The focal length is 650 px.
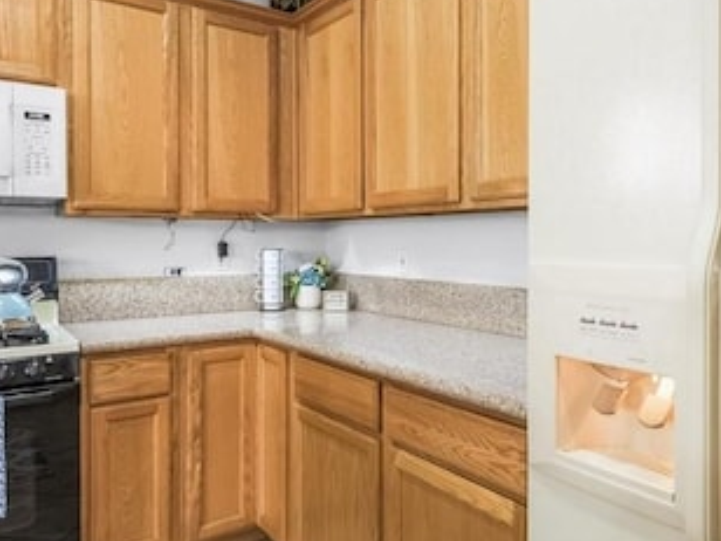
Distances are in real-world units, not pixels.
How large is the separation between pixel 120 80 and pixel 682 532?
254 cm

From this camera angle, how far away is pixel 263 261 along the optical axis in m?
3.16

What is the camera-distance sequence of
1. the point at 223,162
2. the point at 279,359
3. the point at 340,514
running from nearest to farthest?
the point at 340,514 → the point at 279,359 → the point at 223,162

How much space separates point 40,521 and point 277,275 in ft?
4.27

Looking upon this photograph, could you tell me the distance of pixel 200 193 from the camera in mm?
2923

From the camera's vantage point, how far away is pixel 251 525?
107 inches

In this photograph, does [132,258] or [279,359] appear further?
[132,258]

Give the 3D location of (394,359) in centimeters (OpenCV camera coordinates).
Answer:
(11, 24, 184)

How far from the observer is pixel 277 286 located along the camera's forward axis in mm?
3163

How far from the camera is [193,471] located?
8.47ft

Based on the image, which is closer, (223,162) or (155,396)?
(155,396)

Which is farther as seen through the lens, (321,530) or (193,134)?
(193,134)

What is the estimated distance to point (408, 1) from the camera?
89.5 inches

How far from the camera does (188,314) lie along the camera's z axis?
313cm

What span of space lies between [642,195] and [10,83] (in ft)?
7.61

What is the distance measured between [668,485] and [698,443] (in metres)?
0.14

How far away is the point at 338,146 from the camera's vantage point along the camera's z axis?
9.04ft

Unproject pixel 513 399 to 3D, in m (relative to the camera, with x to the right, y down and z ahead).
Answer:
(0.33, 0.27, 1.37)

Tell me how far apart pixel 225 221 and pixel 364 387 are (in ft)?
5.14

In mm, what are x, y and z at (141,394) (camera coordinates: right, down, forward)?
(-726, 422, 2473)

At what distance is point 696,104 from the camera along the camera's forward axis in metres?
0.89

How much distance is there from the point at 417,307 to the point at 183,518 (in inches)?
45.1

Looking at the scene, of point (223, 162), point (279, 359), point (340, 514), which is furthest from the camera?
point (223, 162)
